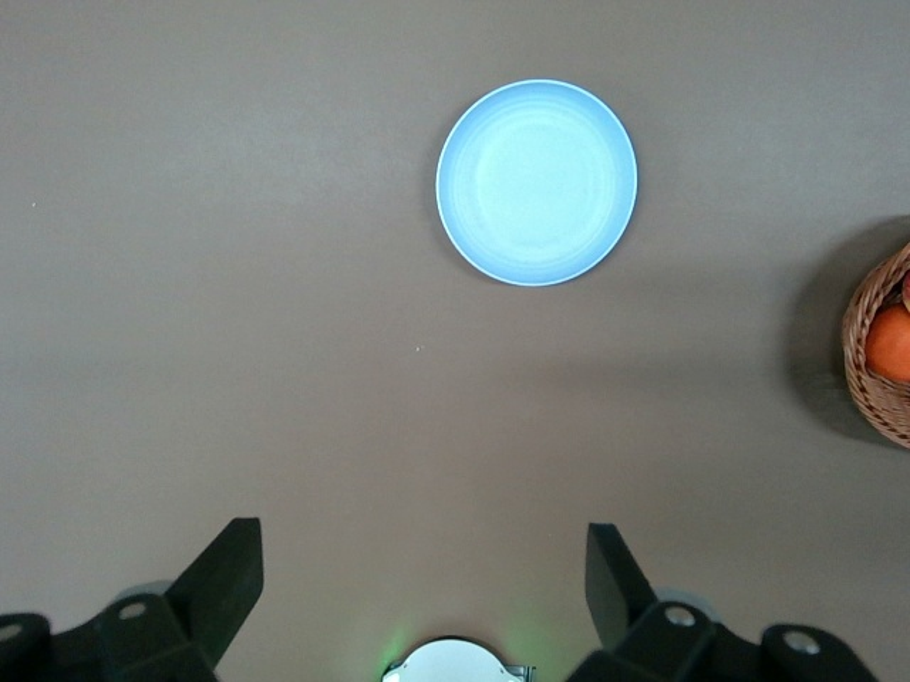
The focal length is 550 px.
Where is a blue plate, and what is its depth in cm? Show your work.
Location: (535, 174)
Endpoints: (536, 80), (536, 284)
Size in the image = 284 - 80 = 204 px
Real size: about 19.9 cm
Depth = focal length * real size / size in the image = 550 * 19.9 / 204 = 53.7 cm
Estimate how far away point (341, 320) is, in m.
0.62
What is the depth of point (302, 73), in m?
0.56
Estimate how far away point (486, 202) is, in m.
0.57
